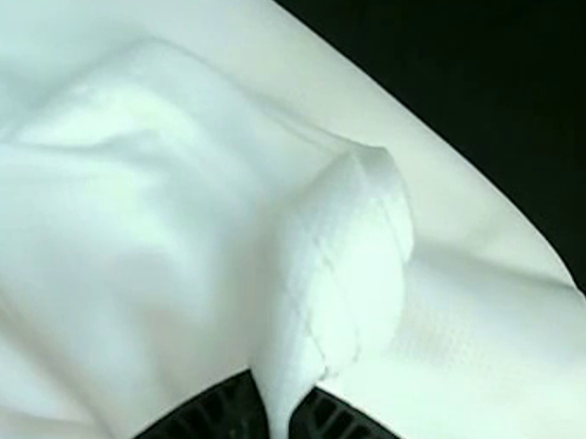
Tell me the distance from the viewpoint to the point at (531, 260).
about 0.163 metres
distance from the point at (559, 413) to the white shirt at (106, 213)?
about 0.102 metres
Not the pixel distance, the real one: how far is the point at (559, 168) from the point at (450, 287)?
about 0.035 metres
